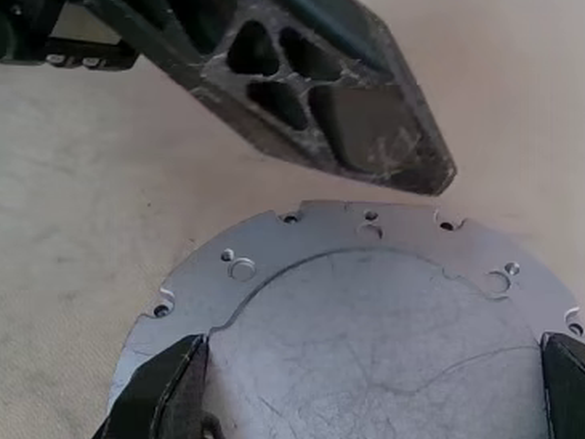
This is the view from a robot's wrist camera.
Q: how far between the surface at <364, 119> and the lid at <355, 410>
(in cm)
A: 4.5
Q: Please tell me whether the surface at <552, 191> or the lid at <355, 410> is farther from the camera.
A: surface at <552, 191>
Q: How much is the distance from the surface at <246, 375> to the surface at <326, 430>? (in cm)
A: 1.6
Q: The surface at <117, 388> to the surface at <499, 294>, how far? (in cm)
A: 6.8
Q: From where this photo was taken, how far away is the surface at <364, 119>? (in cm)
A: 9.5
Q: What's the range from the camera to the surface at <117, 388>? (in cm)
A: 10.7
